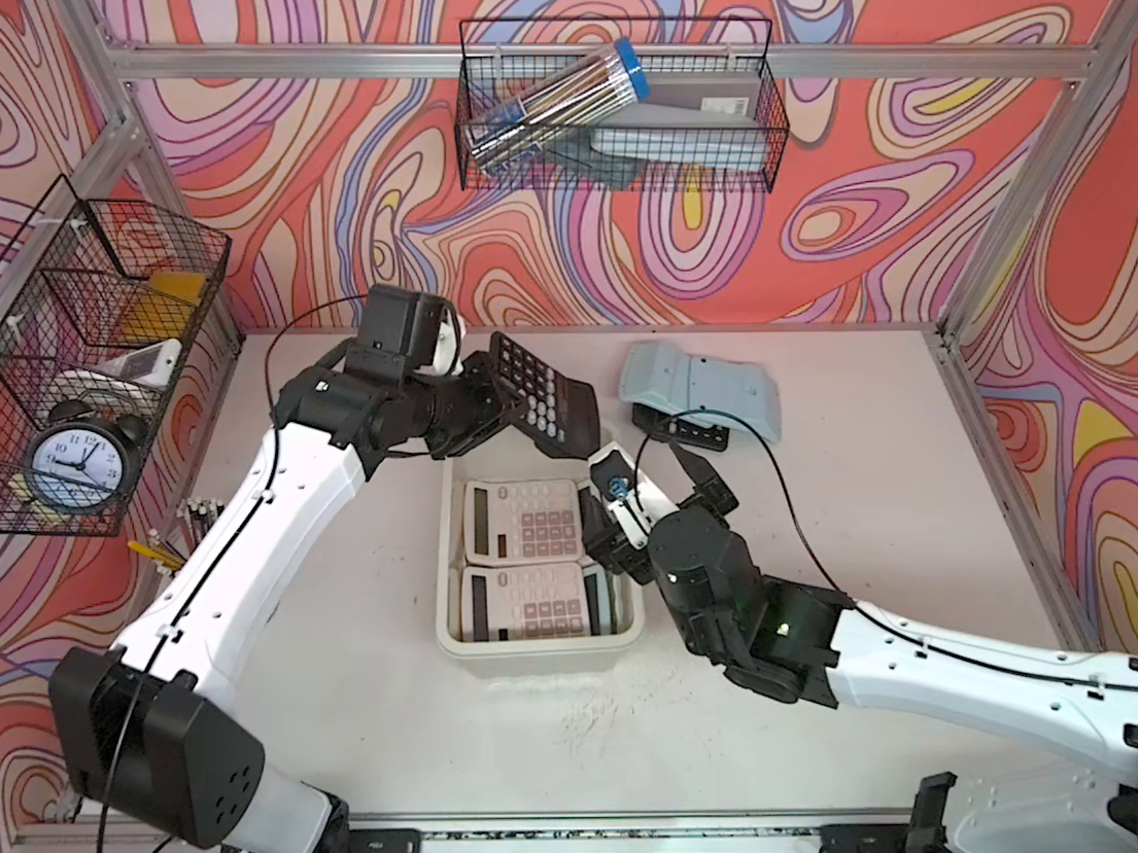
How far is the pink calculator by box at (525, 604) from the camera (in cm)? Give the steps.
True size ≈ 9.4 cm
Opposite edges: (525, 563), (525, 644)
Size in the image = 644 - 563 = 81 px
Focal length ≈ 750 px
Depth = focal length * true size / size in the image = 750 * 9.4 / 81 = 87.0 cm
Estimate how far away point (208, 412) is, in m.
1.172
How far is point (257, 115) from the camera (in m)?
0.985
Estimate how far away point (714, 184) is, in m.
1.081
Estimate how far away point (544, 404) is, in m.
0.802
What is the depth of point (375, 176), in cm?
105.8
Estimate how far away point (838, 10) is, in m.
0.901
